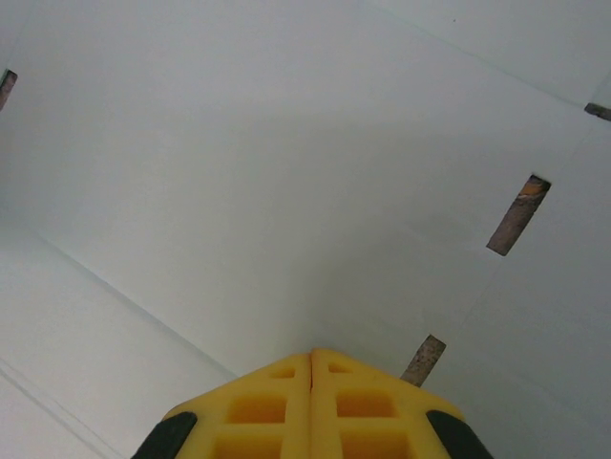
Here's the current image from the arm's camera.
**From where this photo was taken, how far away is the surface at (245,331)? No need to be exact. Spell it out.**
four inches

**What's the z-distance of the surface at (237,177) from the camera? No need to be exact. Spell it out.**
four inches

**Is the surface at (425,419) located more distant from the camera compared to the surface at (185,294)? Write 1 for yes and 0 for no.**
0

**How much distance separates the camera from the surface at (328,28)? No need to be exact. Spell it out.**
four inches

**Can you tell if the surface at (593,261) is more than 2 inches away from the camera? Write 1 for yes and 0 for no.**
1

